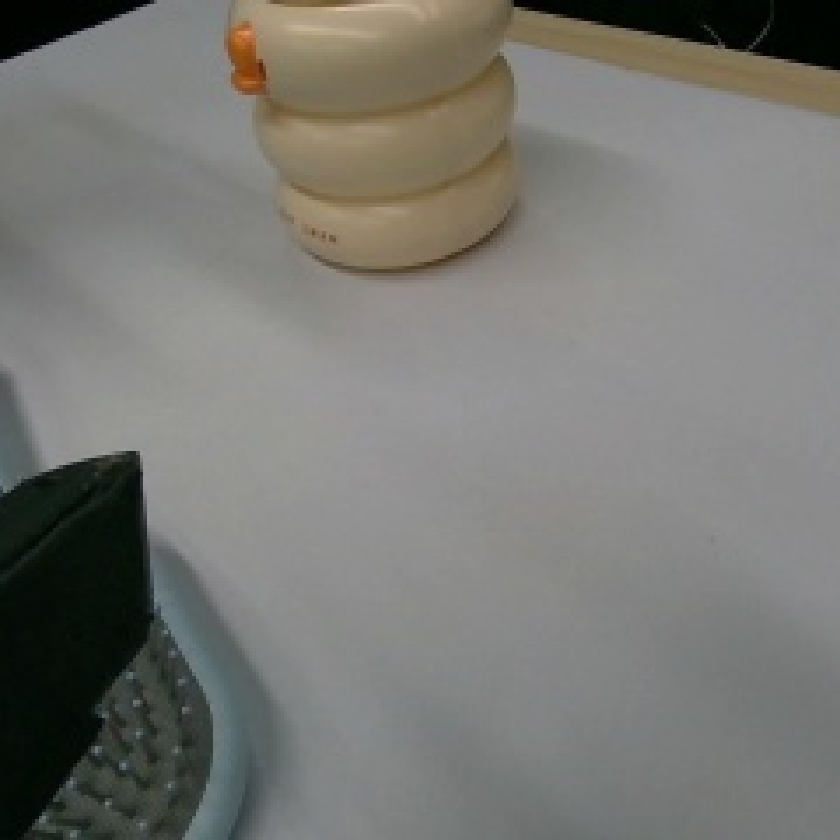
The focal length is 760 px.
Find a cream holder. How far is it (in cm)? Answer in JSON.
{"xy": [379, 82], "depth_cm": 24.6}
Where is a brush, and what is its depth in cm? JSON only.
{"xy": [159, 778], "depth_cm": 15.9}
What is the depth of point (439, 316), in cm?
28.3
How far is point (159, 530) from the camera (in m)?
0.23
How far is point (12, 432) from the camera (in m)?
0.27
